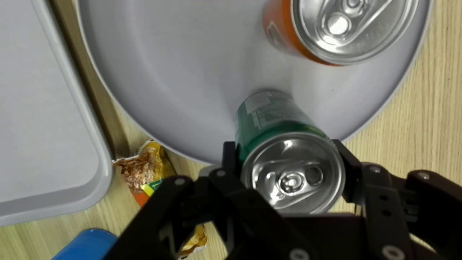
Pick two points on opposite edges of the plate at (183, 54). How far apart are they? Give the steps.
Physical size ≈ 24.6 cm
Edges: (103, 81), (401, 81)
Size in the image = 401 − 103 = 298 px
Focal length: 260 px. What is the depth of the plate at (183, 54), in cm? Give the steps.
Depth = focal length × physical size ÷ size in the image = 260 × 24.6 ÷ 298 = 21.5 cm
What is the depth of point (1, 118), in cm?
24.7
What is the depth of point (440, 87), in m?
0.229
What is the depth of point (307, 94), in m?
0.231
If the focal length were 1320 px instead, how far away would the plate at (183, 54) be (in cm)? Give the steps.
Depth = focal length × physical size ÷ size in the image = 1320 × 24.6 ÷ 298 = 109.0 cm
